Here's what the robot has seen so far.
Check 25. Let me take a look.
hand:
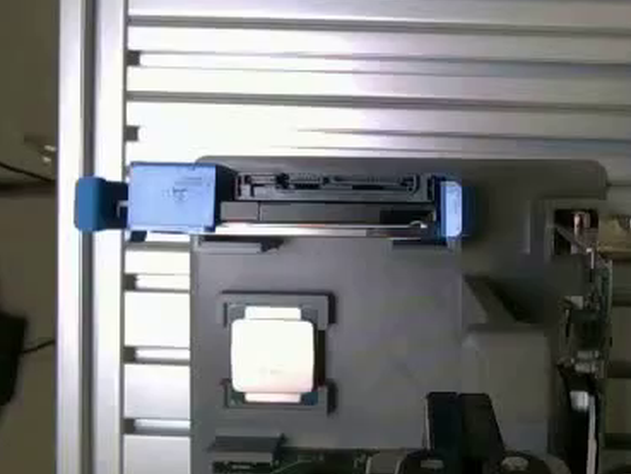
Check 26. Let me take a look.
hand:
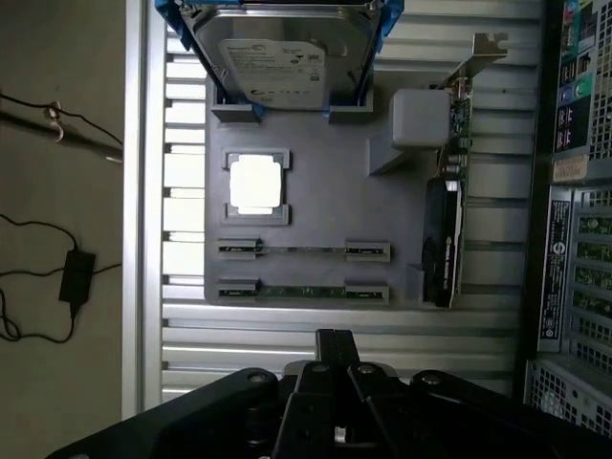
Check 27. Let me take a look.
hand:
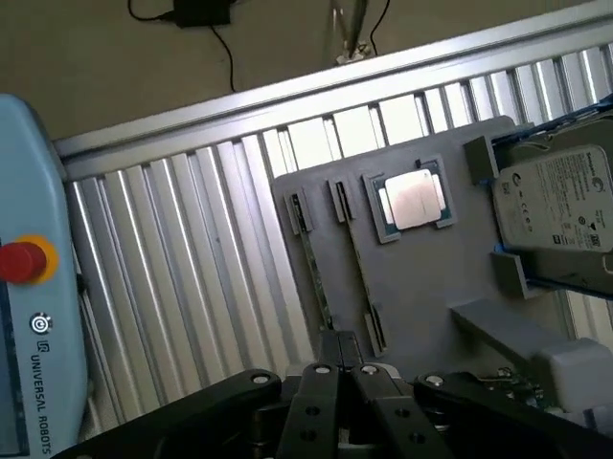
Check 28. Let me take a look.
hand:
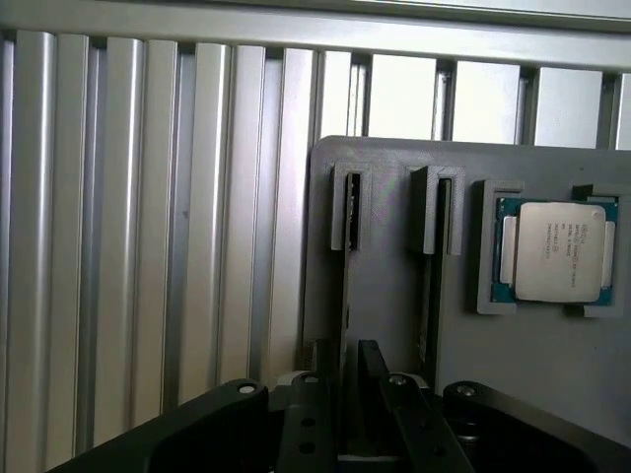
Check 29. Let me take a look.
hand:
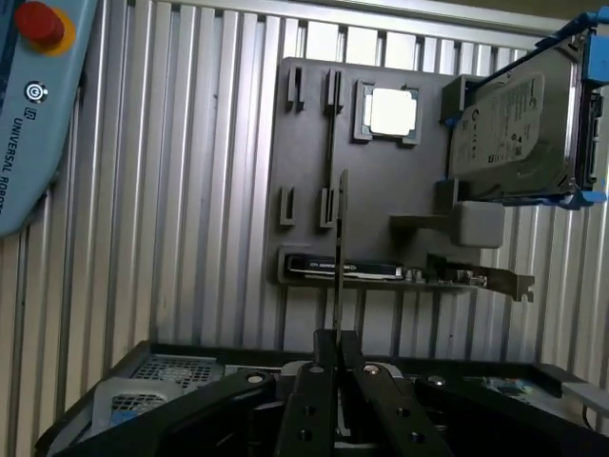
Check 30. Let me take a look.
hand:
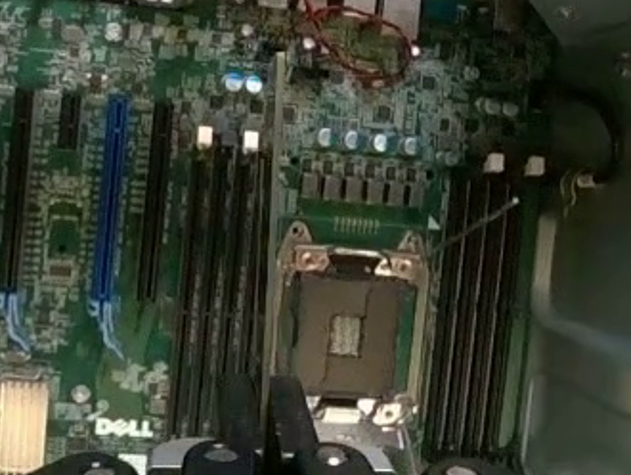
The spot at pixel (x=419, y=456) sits 0.380 metres from the camera.
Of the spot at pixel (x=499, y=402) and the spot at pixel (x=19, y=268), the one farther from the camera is the spot at pixel (x=499, y=402).
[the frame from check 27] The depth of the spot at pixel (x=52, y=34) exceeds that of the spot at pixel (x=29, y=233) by 0.882 metres.
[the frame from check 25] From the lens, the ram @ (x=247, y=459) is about 0.346 metres away.
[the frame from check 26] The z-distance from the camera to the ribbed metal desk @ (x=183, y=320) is 0.348 metres.
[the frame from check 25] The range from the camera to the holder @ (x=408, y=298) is 0.349 metres.
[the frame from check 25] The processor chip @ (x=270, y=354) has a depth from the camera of 0.348 metres.
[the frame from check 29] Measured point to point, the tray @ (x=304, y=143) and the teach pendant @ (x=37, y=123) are 0.224 metres apart.
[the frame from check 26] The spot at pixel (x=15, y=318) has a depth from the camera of 1.216 metres.
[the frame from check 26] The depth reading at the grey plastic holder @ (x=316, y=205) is 0.328 metres.
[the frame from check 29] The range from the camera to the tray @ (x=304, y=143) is 0.357 metres.
